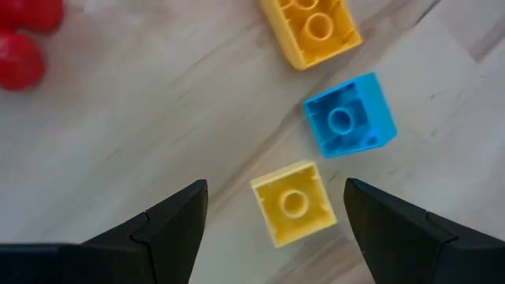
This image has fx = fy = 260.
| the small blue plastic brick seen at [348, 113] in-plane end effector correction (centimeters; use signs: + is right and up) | [+3.3, +2.8] |
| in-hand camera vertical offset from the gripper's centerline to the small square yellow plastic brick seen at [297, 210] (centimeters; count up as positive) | -1.7 |
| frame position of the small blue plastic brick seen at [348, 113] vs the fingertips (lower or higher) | higher |
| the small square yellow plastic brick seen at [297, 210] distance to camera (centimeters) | 12.3 |
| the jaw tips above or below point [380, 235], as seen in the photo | above |
